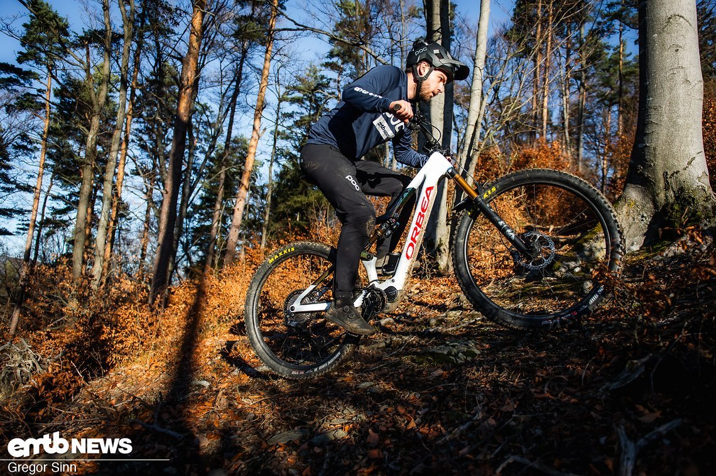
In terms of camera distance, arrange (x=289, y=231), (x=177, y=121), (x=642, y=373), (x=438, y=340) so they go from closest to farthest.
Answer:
(x=642, y=373) → (x=438, y=340) → (x=177, y=121) → (x=289, y=231)

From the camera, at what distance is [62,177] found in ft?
49.2

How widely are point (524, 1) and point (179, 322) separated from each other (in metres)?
9.72

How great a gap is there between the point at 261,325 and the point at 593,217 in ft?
10.6

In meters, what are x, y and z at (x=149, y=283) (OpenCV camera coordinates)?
(-5.69, 1.25, 10.50)

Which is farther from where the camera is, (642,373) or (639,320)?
(639,320)

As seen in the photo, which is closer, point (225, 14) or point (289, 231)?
point (225, 14)

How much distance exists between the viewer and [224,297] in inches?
370

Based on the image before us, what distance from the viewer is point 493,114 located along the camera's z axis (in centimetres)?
876

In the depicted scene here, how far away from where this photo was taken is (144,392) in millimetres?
3730

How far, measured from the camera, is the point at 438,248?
6266 millimetres

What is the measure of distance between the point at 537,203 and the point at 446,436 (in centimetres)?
260

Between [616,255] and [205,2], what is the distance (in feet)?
37.8

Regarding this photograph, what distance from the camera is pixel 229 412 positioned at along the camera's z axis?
2783 mm

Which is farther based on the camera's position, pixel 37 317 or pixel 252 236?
pixel 252 236

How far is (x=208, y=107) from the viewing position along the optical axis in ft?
68.5

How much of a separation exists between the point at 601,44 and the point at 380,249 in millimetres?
26296

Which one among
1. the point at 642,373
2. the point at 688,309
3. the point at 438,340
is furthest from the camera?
the point at 438,340

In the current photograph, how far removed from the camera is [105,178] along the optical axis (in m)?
13.1

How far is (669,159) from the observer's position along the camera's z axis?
11.3ft

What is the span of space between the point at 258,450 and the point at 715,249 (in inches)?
112

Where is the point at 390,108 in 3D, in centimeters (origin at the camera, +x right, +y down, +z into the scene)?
(24, -95, 280)

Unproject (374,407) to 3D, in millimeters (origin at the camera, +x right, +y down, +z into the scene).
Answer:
(103, 1057, 2387)
